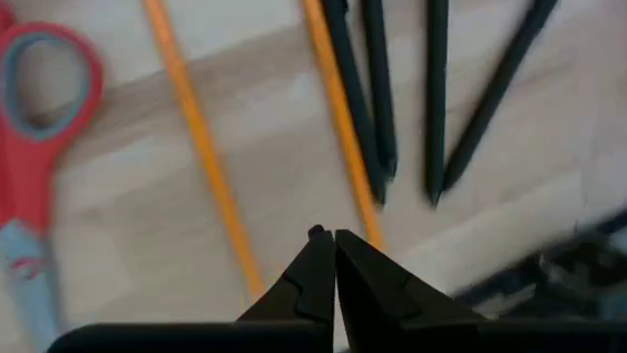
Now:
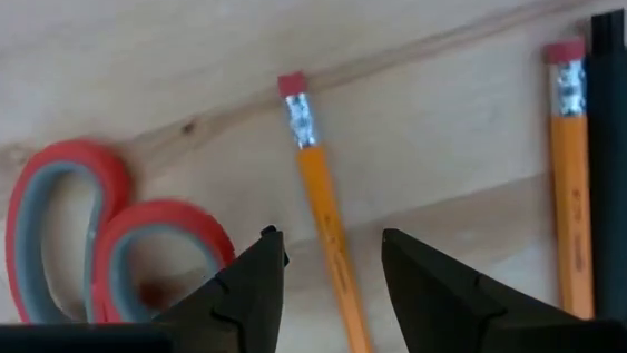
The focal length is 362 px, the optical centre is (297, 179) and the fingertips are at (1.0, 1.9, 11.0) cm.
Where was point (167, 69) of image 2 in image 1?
out of view
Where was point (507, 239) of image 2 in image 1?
[290, 68]
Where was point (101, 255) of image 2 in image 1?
out of view
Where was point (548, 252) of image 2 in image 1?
[317, 76]
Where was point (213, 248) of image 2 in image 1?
[87, 69]
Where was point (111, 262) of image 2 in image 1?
out of view
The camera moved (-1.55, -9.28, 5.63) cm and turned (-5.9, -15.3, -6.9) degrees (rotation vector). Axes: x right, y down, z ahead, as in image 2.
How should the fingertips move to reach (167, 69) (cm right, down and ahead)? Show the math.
Match in image 1: out of view, so can't triangulate
Depth by eye ≈ 10.1 cm
Right of the camera = (x - centre x) · depth / focal length = (167 - 297) · 10.1 / 362 = -3.6 cm
Down from the camera = (y - centre y) · depth / focal length = (69 - 179) · 10.1 / 362 = -3.1 cm
From the fingertips = (right, down, depth) - fingertips = (-3.6, -3.1, 10.1) - (1.0, 1.9, 11.0) = (-4.6, -5.0, -0.9) cm
Between the fingers? no
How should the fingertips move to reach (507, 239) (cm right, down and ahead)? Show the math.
Match in image 1: (290, 68)
Lens distortion: small
With the camera's turn undone = (290, 68) rotated by (5.9, 15.3, 6.9) degrees = (407, 27)
Parallax in y = 27 - 239 = -212 px
Pixels from centre = 27 - 179 = -152 px
Depth = (focal length · move down - pixels from centre · move ahead) / parallax = (362 · (-9.28) - (-152) · 5.63) / (-212) = (-3359.36 - (-855.76)) / (-212) = -2503.6 / (-212) = 11.8 cm
Right of the camera = (x - centre x) · depth / focal length = (507 - 297) · 11.8 / 362 = 6.8 cm
Down from the camera = (y - centre y) · depth / focal length = (239 - 179) · 11.8 / 362 = 2.0 cm
From the fingertips = (right, down, depth) - fingertips = (6.8, 2.0, 11.8) - (1.0, 1.9, 11.0) = (5.8, 0.1, 0.8) cm
Between the fingers? no
